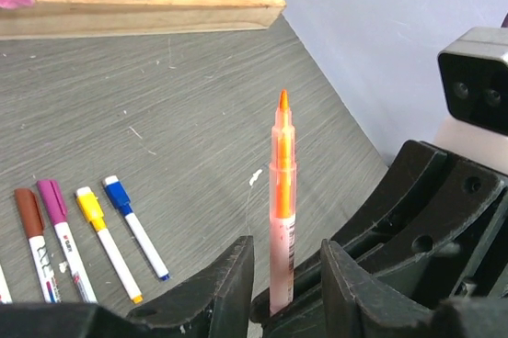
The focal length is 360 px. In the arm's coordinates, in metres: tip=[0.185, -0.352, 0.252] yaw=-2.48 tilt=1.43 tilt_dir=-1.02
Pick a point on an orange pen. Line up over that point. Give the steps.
Orange pen: at (283, 166)
Spot straight below the gripper: (121, 325)
Offset right in the image: about -0.023 m, after correcting for the viewing angle (in raw pixels, the point is right of the landing spot)
Offset up in the image: about 0.014 m
Image right, in the arm's axes = (cos(yaw), sin(yaw)) = (cos(-2.48), sin(-2.48)) = (-0.789, -0.614)
Image up, in the arm's axes = (-sin(yaw), cos(yaw)) = (0.614, -0.789)
Move = offset right * image right + offset up * image up = -0.023 * (-0.789, -0.614) + 0.014 * (0.614, -0.789) = (0.027, 0.003) m
New position = tip + move = (0.185, -0.352) + (0.027, 0.003) = (0.212, -0.349) m
Distance to move = sqrt(0.027^2 + 0.003^2) = 0.027 m
Lined up to begin with (within 0.02 m)? 0.027 >= 0.02, so no
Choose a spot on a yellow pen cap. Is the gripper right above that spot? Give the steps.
Yellow pen cap: at (86, 198)
Spot straight below the gripper: (121, 325)
Offset right in the image: about -0.057 m
Offset up in the image: about 0.099 m
Image right, in the arm's axes = (cos(yaw), sin(yaw)) = (cos(-2.48), sin(-2.48)) = (-0.789, -0.614)
Image up, in the arm's axes = (-sin(yaw), cos(yaw)) = (0.614, -0.789)
Move = offset right * image right + offset up * image up = -0.057 * (-0.789, -0.614) + 0.099 * (0.614, -0.789) = (0.106, -0.043) m
New position = tip + move = (0.185, -0.352) + (0.106, -0.043) = (0.291, -0.395) m
Distance to move = sqrt(0.106^2 + (-0.043)^2) = 0.114 m
Lined up (within 0.02 m)? 0.114 >= 0.02, so no
